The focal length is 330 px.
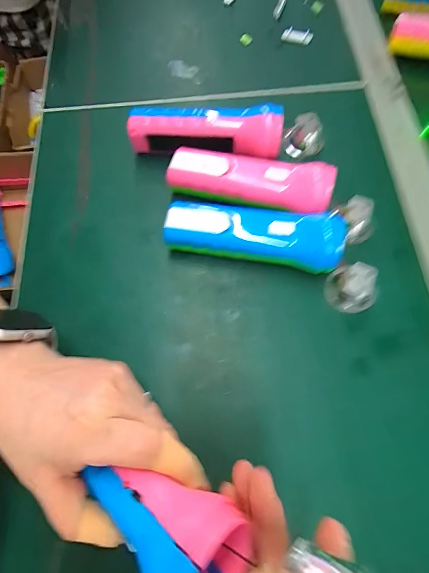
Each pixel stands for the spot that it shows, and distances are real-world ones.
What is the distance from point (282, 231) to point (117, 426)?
0.648 ft

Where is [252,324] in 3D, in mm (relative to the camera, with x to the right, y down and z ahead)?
(35, 34, 302)

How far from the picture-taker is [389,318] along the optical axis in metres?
0.305

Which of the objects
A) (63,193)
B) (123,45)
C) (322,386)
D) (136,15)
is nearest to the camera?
(322,386)

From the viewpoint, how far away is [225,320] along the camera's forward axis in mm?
305

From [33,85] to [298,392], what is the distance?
2.391 ft

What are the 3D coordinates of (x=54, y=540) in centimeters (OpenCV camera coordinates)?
(-12.1, 19.1, 25.0)

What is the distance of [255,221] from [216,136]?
106 mm

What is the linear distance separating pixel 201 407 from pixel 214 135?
0.857 ft

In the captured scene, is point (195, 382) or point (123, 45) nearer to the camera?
point (195, 382)

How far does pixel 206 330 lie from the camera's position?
0.990 feet

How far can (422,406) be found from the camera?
275mm

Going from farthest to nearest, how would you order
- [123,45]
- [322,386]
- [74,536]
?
[123,45] > [322,386] > [74,536]

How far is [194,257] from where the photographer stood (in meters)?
0.323

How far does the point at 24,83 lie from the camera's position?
2.002 ft

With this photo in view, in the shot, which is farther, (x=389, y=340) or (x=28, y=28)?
(x=28, y=28)

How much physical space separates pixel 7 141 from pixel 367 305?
62.9 centimetres

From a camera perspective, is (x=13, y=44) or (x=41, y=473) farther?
(x=13, y=44)

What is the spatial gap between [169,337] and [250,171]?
6.89 inches

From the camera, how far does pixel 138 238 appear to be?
329mm

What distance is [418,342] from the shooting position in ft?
0.973

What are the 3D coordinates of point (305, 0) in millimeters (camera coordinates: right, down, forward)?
(122, -383, 425)

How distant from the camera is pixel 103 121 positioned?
0.387m
